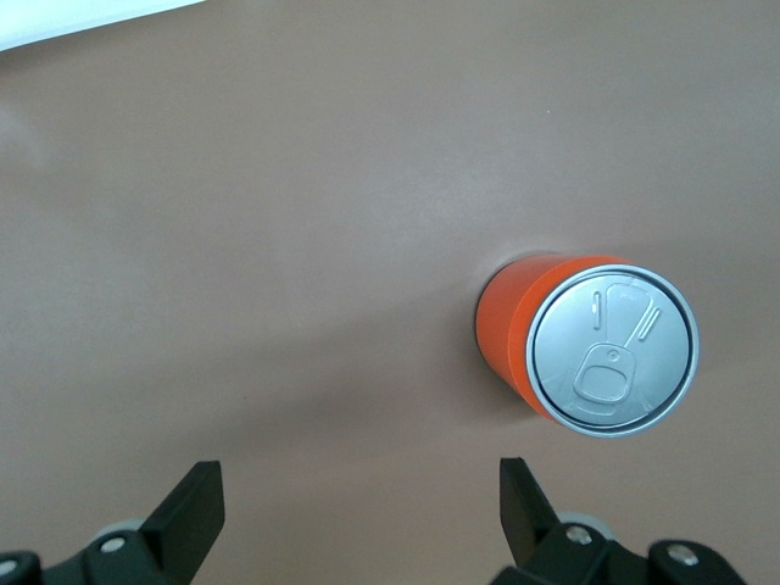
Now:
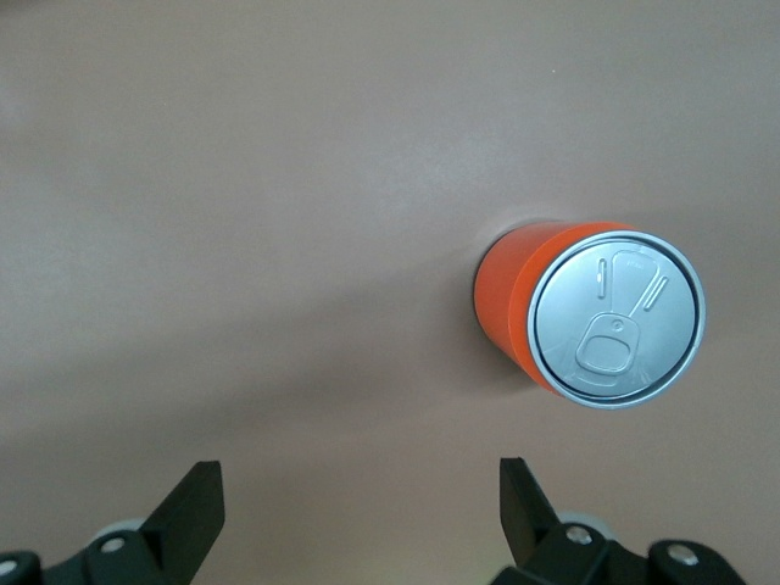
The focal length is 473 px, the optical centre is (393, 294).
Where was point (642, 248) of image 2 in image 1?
[635, 280]
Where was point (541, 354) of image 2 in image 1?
[540, 383]
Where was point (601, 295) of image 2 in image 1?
[597, 326]
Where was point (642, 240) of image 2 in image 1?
[635, 273]
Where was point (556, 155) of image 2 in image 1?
[553, 190]
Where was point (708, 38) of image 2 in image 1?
[694, 80]
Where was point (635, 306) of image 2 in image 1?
[630, 337]
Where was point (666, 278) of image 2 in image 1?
[659, 309]
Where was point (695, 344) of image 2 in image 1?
[690, 373]
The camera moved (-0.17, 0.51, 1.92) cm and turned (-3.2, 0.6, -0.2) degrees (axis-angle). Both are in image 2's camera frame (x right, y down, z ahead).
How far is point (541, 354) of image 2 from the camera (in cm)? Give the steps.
In image 1: (540, 383)
Lens distortion: small
Without the rotation = (540, 383) rotated by (3.2, -0.6, 0.2) degrees = (533, 356)
Parallax in x = 533 - 541 = -8 px, too small to triangulate
Depth by eye ~ 43.5 cm
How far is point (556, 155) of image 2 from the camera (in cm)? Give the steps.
In image 1: (553, 190)
Lens distortion: small
Without the rotation = (553, 190) rotated by (3.2, -0.6, 0.2) degrees = (550, 163)
Parallax in y = 163 - 155 = 8 px, too small to triangulate
Depth by eye ~ 59.8 cm
